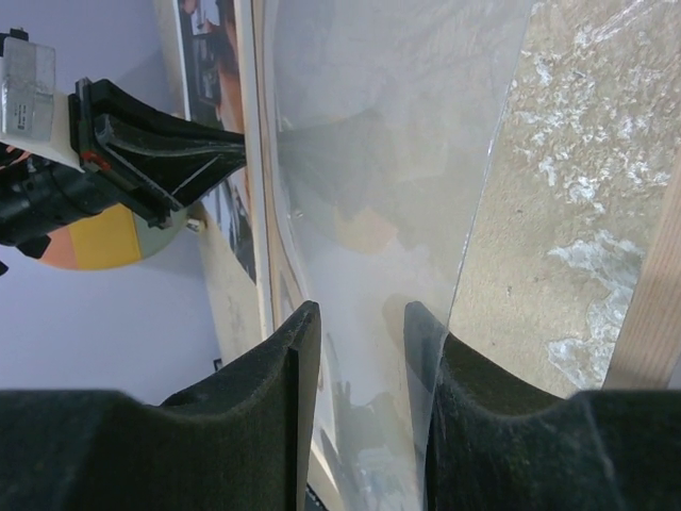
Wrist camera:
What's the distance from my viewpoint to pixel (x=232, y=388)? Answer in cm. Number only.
7.9

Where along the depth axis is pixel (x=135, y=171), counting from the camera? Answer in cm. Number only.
33.8

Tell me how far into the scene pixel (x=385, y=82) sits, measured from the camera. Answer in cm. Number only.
22.3

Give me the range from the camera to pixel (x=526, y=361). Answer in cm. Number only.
17.4

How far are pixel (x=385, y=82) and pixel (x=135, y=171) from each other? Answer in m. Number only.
0.205

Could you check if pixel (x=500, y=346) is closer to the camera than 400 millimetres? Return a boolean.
true

